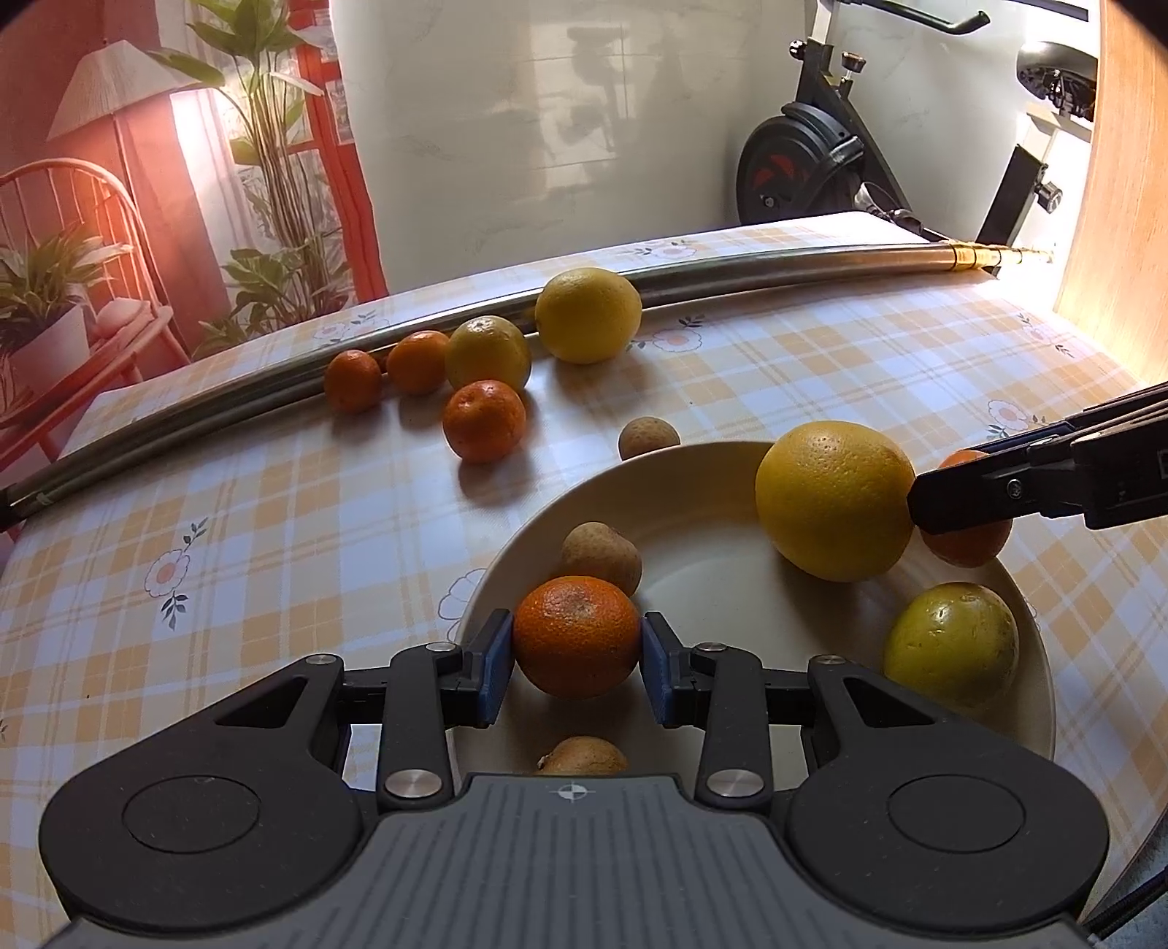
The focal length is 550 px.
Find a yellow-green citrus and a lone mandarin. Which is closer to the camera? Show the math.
Yellow-green citrus: pixel (488, 353), depth ≈ 26.9 cm
Lone mandarin: pixel (483, 420), depth ≈ 24.0 cm
Depths: 24.0 < 26.9
Closer to the camera: lone mandarin
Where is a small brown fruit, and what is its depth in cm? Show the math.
Position in the image: (599, 556)
Edge pixels: (562, 545), (642, 567)
Span in the image = √((642 - 562)² + (567 - 545)²) = 83 px
True span ≈ 2.9 cm
Depth = focal length · true span / span in the image = 550 · 2.9 / 83 = 19.2 cm
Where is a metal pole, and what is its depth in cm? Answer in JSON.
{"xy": [766, 262], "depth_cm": 35.7}
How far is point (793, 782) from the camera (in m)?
0.13
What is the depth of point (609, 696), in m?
0.17
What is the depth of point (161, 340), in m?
0.67
